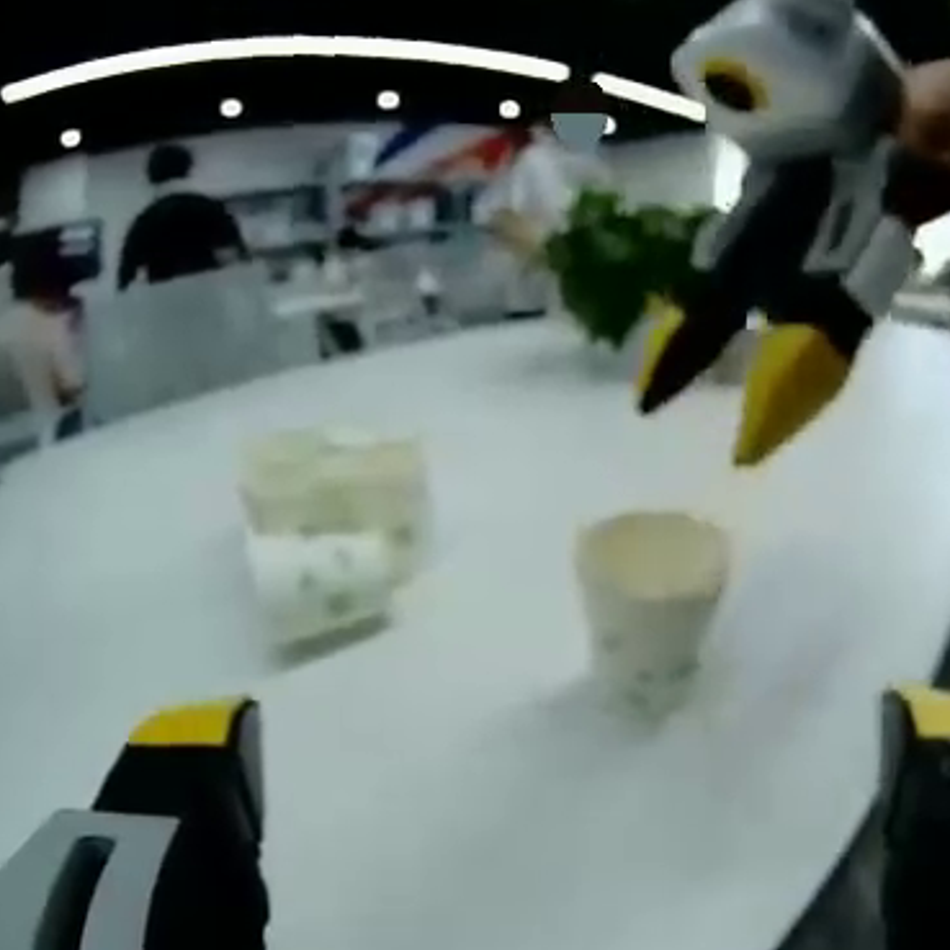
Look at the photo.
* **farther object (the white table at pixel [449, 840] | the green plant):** the green plant
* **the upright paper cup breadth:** 0.057 meters
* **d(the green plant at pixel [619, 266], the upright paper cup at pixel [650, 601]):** 0.642 meters
